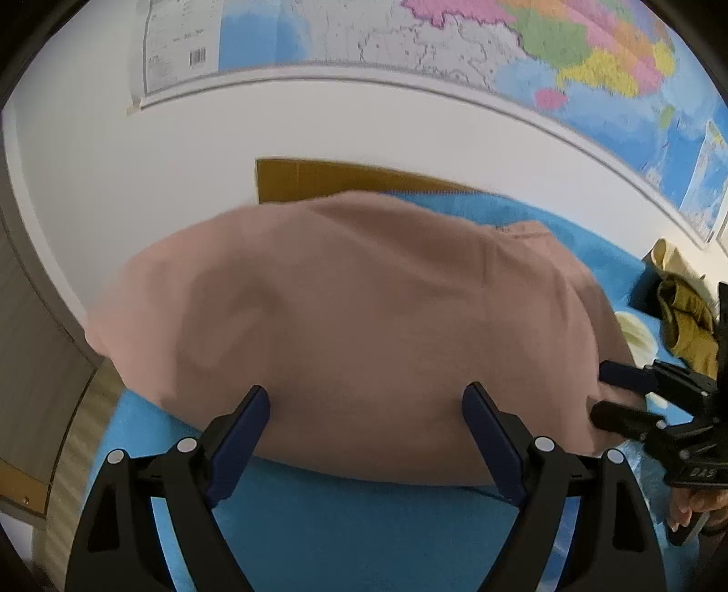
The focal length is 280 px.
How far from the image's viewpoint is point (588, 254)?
266mm

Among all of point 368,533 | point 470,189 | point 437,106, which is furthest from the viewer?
point 470,189

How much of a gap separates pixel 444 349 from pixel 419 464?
54 millimetres

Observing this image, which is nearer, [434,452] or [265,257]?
[434,452]

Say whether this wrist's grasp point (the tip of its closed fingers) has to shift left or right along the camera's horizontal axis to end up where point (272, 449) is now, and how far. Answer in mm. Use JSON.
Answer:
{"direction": "left", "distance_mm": 40}

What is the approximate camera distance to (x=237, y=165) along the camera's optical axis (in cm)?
23.3

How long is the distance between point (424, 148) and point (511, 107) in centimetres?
9.6

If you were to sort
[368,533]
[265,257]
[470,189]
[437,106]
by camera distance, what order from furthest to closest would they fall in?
[470,189] > [437,106] > [265,257] > [368,533]

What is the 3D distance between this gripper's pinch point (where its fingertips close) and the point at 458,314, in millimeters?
59

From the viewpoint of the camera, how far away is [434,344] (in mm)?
129

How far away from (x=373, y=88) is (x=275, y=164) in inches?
4.61

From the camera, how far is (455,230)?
16.4 centimetres

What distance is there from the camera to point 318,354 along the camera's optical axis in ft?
0.407

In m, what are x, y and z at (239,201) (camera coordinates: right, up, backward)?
(-0.136, 0.122, -0.267)

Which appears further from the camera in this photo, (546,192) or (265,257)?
(546,192)

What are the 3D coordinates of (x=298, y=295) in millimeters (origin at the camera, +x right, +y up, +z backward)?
(-33, 9, -138)

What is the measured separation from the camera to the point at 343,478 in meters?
0.115

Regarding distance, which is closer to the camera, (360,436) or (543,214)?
(360,436)

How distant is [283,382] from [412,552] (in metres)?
0.101

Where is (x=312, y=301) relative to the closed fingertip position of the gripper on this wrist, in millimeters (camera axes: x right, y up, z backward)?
(-25, 40, -6)

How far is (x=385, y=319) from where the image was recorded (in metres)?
0.134

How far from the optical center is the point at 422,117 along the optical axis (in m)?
0.201

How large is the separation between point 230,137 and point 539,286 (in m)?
0.287

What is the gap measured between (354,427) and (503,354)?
0.263 feet

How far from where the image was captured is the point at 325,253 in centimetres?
15.1

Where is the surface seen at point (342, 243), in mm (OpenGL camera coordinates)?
(-13, 40, -156)

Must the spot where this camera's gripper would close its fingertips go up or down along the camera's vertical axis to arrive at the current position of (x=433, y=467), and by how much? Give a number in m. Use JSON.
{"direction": "down", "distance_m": 0.031}
